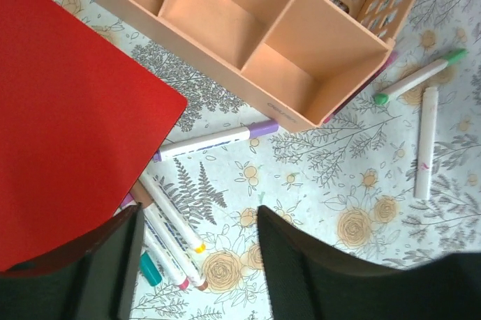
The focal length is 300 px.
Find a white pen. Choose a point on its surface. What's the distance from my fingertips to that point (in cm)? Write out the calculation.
Where the fingertips would meet: pixel (198, 208), depth ≈ 14.9 cm
White pen: pixel (431, 93), depth ≈ 32.2 cm
Forward = object depth - fingertip depth = 32.2 - 14.9 = 17.3 cm
Right of the fingertips ≈ 24.9 cm
Down from the fingertips ≈ -10.2 cm
Straight-line distance = sqrt(forward^2 + right^2 + down^2) = sqrt(17.3^2 + 24.9^2 + (-10.2)^2) = 32.0 cm
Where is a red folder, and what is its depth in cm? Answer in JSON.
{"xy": [42, 116], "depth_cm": 23.6}
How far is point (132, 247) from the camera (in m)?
0.129
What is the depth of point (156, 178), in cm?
27.5
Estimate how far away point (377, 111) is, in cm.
31.9
